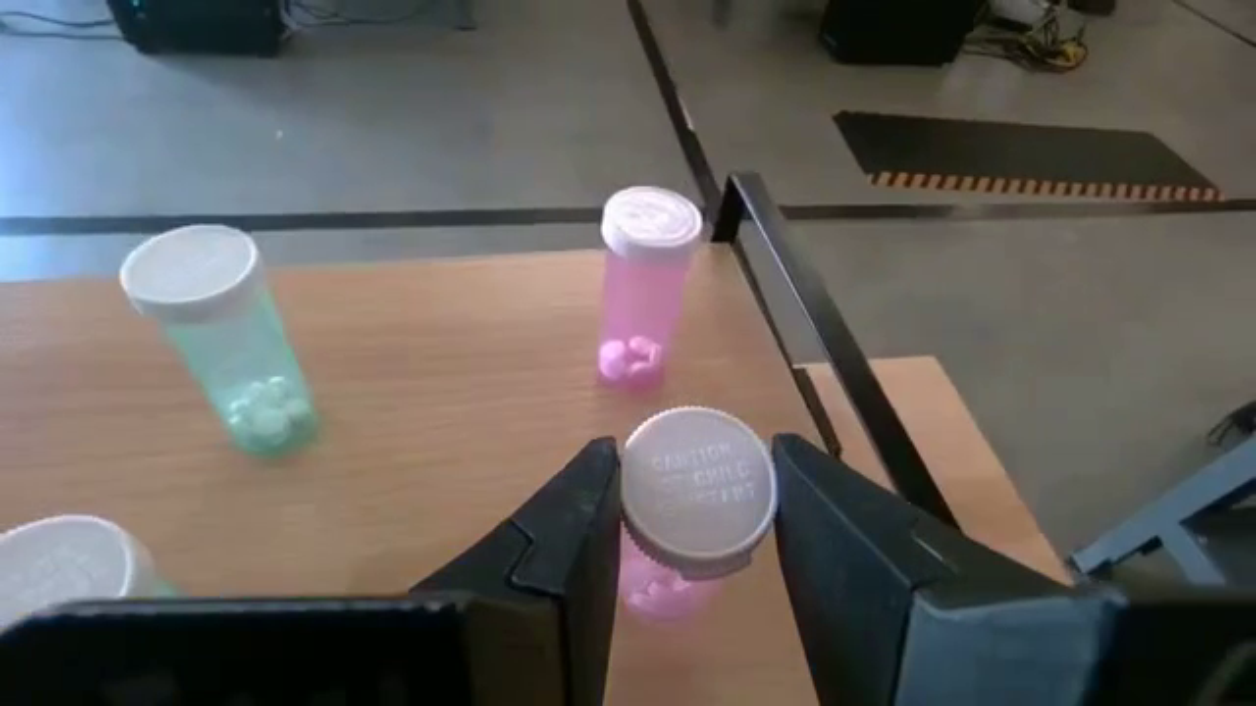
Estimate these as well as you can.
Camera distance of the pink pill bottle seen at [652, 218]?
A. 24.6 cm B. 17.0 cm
B.
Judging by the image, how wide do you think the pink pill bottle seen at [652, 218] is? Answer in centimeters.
2.3 cm
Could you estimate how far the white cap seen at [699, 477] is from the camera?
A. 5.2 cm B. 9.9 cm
B.
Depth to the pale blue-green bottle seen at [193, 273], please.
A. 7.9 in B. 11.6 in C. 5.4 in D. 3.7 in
C.
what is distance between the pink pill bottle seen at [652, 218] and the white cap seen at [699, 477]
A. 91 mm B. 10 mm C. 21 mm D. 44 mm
A.
